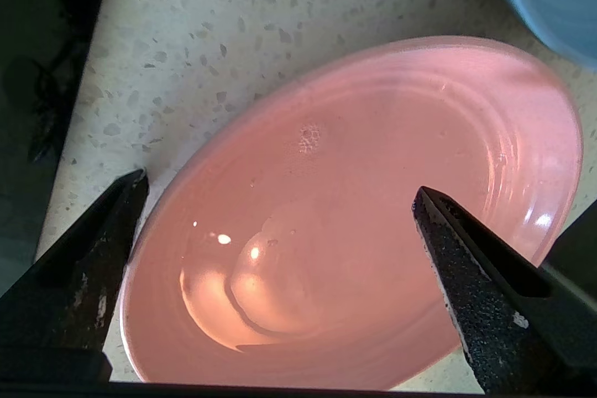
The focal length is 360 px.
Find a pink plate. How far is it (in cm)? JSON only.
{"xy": [352, 210], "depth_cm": 15.8}
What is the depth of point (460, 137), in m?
0.154
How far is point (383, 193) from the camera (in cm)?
16.0
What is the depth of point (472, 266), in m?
0.088
